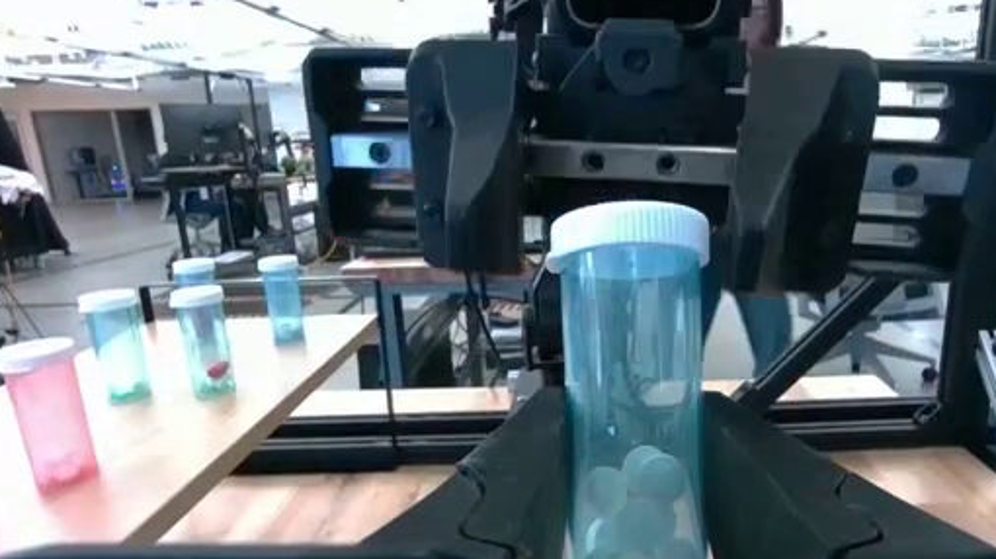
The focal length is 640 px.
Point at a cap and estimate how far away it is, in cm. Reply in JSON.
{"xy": [616, 221], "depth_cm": 10.1}
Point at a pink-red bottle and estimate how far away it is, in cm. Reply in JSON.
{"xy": [36, 366], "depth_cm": 25.6}
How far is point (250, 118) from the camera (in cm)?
416.3
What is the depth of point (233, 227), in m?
4.31
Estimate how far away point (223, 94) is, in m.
4.17
